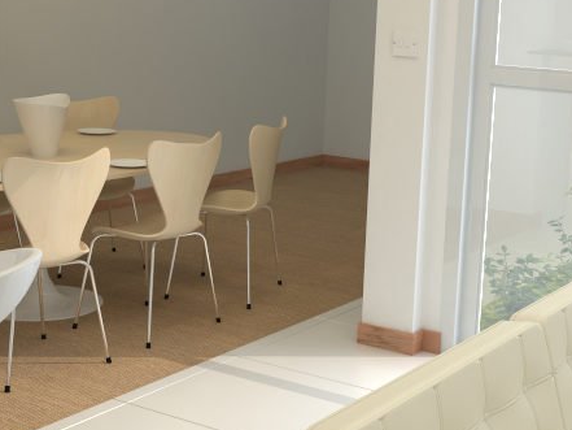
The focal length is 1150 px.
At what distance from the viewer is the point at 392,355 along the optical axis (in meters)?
5.01

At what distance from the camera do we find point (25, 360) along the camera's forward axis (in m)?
4.81

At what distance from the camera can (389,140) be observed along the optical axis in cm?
493

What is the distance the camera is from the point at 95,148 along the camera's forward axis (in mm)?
5737

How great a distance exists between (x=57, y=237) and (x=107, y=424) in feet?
2.60

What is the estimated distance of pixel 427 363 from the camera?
6.78ft

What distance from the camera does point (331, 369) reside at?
4.80 meters

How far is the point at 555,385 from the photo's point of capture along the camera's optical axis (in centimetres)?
234

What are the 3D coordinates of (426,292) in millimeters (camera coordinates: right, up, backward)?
(616, -341, -5045)

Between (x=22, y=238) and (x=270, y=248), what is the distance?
4.88 feet

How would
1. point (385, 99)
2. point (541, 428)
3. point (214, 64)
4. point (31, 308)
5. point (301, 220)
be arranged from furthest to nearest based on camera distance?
point (214, 64) > point (301, 220) > point (31, 308) > point (385, 99) > point (541, 428)

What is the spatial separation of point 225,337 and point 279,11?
15.1 feet

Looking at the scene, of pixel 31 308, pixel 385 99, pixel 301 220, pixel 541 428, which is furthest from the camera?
pixel 301 220

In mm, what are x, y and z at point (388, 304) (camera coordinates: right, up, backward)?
(451, -392, -5055)

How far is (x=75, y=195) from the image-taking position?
4.53 meters

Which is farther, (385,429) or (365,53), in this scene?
(365,53)

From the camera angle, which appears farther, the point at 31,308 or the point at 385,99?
the point at 31,308

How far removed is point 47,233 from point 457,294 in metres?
1.75

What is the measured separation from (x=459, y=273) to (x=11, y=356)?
1890 mm

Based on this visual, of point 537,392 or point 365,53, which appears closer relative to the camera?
point 537,392

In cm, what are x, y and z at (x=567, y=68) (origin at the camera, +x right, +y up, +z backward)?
(114, 59, -460)

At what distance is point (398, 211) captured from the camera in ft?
16.3

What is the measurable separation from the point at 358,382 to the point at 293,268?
74.1 inches
